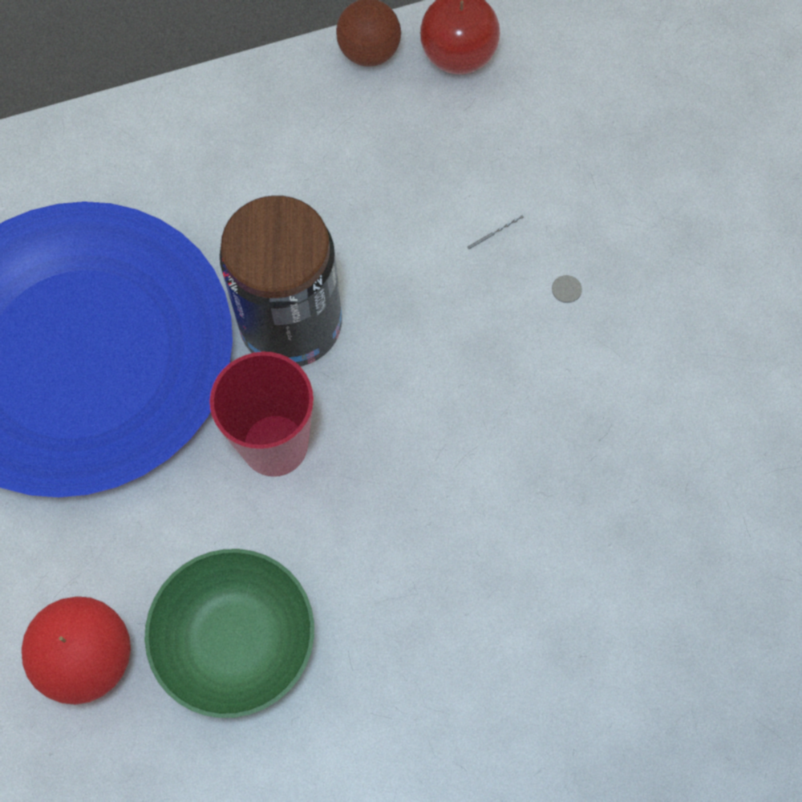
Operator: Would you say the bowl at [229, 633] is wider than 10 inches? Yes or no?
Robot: no
